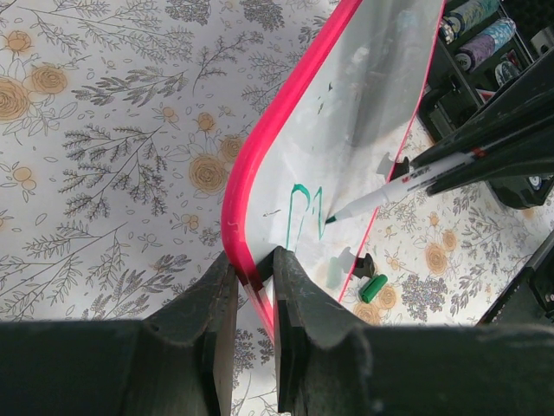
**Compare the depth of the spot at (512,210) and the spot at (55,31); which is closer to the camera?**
spot at (55,31)

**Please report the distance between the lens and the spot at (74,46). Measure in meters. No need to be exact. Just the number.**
0.33

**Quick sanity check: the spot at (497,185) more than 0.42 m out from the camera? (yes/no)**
Yes.

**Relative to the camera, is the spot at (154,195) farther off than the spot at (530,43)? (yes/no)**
No.

